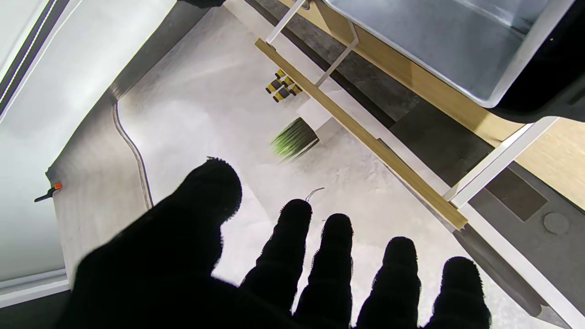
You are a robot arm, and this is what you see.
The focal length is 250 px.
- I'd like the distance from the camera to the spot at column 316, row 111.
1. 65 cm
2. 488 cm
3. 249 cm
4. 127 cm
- 1. 65 cm
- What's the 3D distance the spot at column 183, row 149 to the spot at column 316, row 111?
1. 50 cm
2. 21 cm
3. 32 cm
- 1. 50 cm
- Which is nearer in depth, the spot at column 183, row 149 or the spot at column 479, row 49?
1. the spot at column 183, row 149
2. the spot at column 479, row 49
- 2. the spot at column 479, row 49
